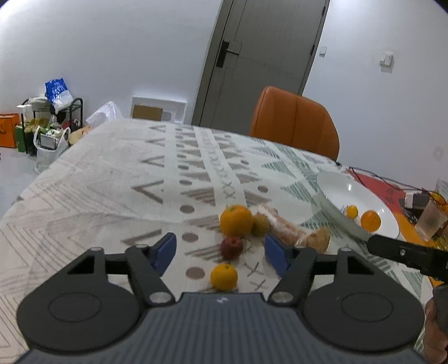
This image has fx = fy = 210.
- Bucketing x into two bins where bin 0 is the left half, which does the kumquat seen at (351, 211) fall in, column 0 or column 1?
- Column 1.
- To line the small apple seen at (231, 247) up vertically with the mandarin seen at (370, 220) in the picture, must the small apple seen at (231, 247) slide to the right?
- Yes.
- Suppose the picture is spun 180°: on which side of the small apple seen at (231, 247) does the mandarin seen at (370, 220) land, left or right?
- Left.
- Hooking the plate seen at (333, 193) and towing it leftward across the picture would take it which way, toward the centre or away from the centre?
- Toward the centre.
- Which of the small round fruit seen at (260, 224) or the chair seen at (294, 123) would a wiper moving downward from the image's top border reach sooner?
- The chair.
